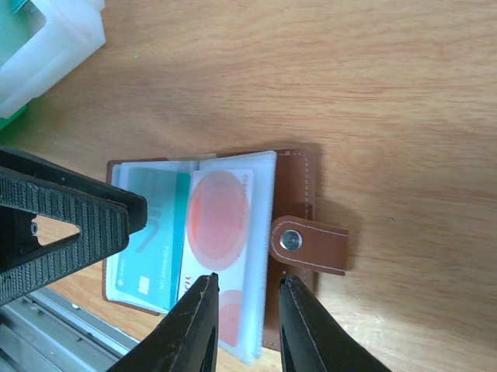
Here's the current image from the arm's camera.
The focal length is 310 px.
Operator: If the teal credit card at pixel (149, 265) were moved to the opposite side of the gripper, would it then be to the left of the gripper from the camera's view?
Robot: no
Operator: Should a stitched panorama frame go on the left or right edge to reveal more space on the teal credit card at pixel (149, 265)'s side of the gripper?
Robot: left
